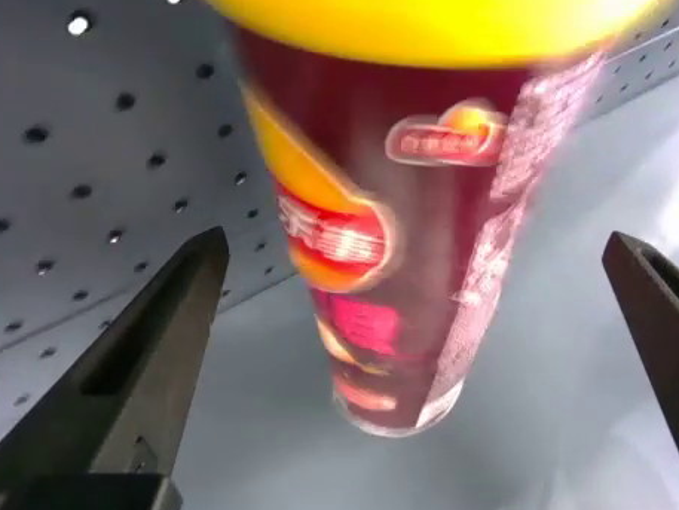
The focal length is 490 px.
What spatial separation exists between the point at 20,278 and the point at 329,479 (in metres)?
0.149

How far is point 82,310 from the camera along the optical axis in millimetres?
222

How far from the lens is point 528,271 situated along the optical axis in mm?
264

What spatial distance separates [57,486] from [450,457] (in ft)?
0.609

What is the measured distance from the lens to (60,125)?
0.154 metres

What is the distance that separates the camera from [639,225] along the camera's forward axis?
0.910 feet

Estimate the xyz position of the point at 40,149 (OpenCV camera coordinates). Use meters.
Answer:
(-0.090, -0.032, 0.157)

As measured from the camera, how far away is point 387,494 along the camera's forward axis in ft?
0.697

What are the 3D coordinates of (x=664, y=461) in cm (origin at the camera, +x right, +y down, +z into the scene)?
(14.8, 9.4, 20.4)

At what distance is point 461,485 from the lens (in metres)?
0.211

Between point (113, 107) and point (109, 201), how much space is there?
38 millimetres

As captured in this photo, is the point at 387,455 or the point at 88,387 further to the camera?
the point at 387,455

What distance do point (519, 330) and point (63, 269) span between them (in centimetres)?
20.9

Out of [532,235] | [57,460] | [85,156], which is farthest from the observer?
[532,235]

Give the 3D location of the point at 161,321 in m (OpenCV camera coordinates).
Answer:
(-0.035, 0.013, 0.100)

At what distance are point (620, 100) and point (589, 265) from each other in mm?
152

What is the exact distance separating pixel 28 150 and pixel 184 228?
0.065 metres

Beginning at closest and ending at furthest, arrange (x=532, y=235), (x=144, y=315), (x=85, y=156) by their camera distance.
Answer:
1. (x=144, y=315)
2. (x=85, y=156)
3. (x=532, y=235)

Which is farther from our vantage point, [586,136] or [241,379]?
[586,136]

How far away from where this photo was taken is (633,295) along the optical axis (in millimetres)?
105

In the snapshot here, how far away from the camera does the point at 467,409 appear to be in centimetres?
22.8

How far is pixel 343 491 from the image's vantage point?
0.705 ft

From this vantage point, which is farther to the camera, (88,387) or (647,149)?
(647,149)
